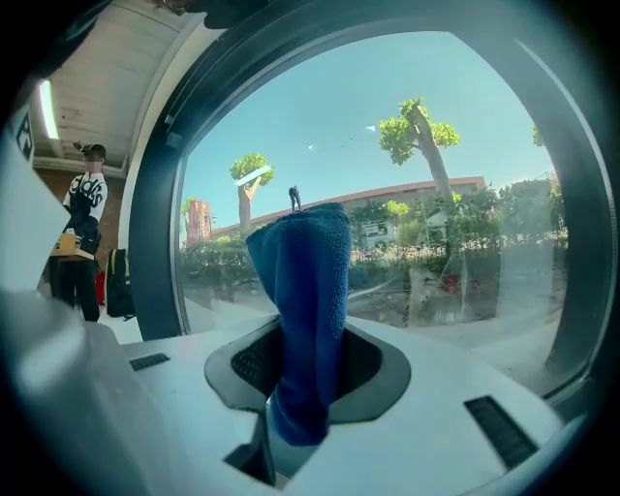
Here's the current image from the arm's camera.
- Of the spot at (268, 228) and the spot at (191, 247), which one is farther from the camera?
= spot at (191, 247)
- Taking depth into account, what's the distance between the spot at (338, 220) and the blue cloth at (299, 311) (cm)? Roughly is fine. Digits only.
= 5
- Depth of the spot at (333, 260) from the viewer (cm)? Roughly is fine. Digits only.
= 7
- So which is further, the spot at (183, 293) or the spot at (338, 220)?
= spot at (183, 293)
- From the camera, how far is the blue cloth at (299, 311) (cm)? Roughly is fine. Digits only.
= 7
- Depth to the spot at (298, 364), please. Measure in cm. Roughly is fine. Digits only.
= 7
- Estimate the camera's range to the spot at (287, 303). Measure in cm. Roughly is fine. Digits only.
= 8
